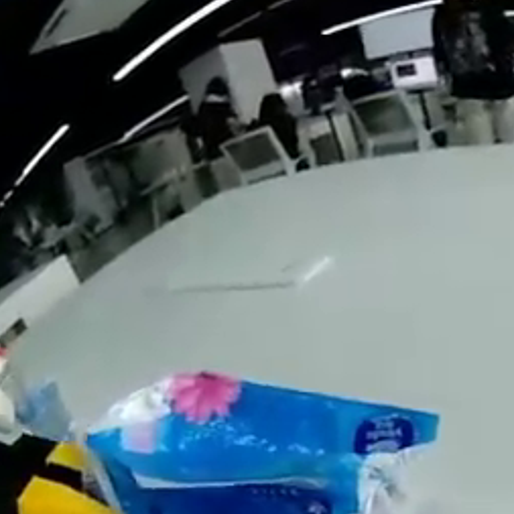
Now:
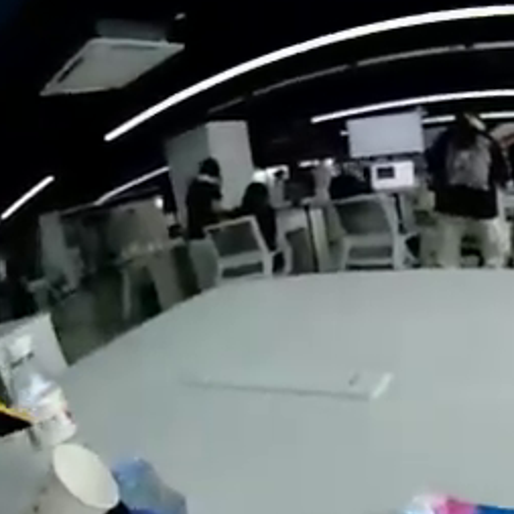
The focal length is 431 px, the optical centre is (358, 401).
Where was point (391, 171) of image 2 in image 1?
[411, 68]
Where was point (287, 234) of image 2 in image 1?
[310, 141]
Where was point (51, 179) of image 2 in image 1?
[67, 128]
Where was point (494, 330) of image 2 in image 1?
[472, 201]
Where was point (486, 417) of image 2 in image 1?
[420, 298]
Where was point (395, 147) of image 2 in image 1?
[411, 44]
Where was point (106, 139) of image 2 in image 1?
[115, 79]
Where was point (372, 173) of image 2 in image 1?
[393, 72]
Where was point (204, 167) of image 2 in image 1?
[210, 88]
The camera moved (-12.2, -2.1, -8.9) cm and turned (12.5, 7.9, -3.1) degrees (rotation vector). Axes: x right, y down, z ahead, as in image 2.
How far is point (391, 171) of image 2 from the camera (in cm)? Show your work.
Match in image 1: (411, 68)
Lens distortion: too large to triangulate
Estimated depth ≈ 316.3 cm
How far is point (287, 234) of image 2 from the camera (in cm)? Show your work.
Match in image 1: (310, 141)
Lens distortion: too large to triangulate
Estimated depth ≈ 356.4 cm
